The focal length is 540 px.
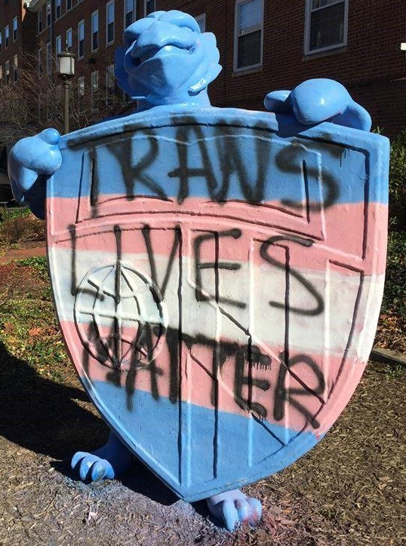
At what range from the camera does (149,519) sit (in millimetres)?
2359

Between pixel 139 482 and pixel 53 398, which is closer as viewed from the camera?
pixel 139 482

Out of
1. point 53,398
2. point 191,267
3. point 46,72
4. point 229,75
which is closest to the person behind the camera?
point 191,267

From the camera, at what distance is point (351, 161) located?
177cm

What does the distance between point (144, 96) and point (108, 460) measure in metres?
1.69

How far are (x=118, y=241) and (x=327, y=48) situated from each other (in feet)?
31.3

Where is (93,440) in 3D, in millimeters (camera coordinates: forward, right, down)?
(3178, -636, 975)

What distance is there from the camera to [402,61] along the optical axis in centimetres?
899

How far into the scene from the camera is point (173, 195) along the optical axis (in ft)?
6.91

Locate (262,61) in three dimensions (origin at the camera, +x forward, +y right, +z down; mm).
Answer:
(11977, 1303, -4656)

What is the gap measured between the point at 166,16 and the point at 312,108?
2.81ft

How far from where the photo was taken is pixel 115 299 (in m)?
2.28

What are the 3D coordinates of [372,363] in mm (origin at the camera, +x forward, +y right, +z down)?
(4465, 1389, 739)

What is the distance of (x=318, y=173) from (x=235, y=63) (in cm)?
1191

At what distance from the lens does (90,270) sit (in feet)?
7.60

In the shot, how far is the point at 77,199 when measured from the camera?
2.30 m

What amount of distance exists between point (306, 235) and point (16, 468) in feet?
6.39

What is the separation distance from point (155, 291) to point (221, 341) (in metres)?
0.34

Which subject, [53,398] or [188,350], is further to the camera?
[53,398]

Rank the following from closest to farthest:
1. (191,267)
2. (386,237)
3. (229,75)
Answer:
1. (386,237)
2. (191,267)
3. (229,75)

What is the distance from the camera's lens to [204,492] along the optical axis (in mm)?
2166

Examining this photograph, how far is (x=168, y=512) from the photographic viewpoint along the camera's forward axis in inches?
94.4

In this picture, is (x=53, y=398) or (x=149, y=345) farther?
(x=53, y=398)
